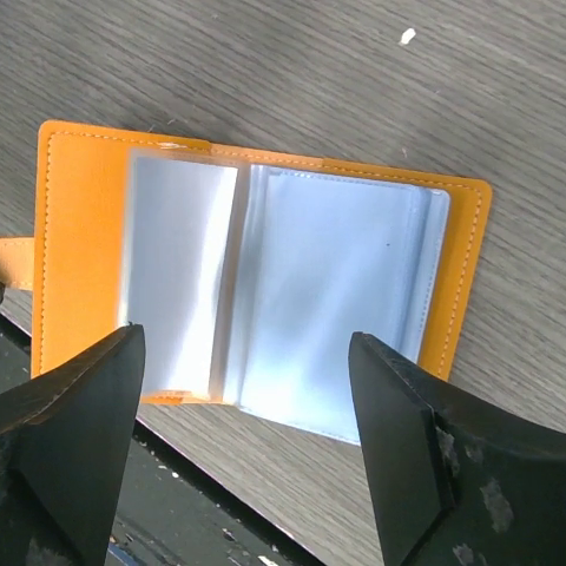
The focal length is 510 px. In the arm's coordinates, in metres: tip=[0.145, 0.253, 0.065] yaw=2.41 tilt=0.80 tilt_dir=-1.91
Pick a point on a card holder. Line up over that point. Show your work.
Card holder: pixel (339, 271)
Spot straight below the gripper: (274, 320)
Gap right in the picture ≈ 0.022 m
Gap up in the picture ≈ 0.018 m
Picture right, in the arm's axes = (cos(yaw), sin(yaw)) = (cos(2.41), sin(2.41)) = (-0.744, 0.668)
Picture up, in the arm's axes = (-sin(yaw), cos(yaw)) = (-0.668, -0.744)
Move = gap right × picture right + gap up × picture up = 0.022 × (-0.744, 0.668) + 0.018 × (-0.668, -0.744) = (-0.028, 0.001) m
New position = tip + move = (0.145, 0.253) + (-0.028, 0.001) = (0.117, 0.254) m
Length of the move = √((-0.028)² + 0.001²) = 0.028 m
Lined up before the move (within 0.02 m)? 0.028 ≥ 0.02, so no
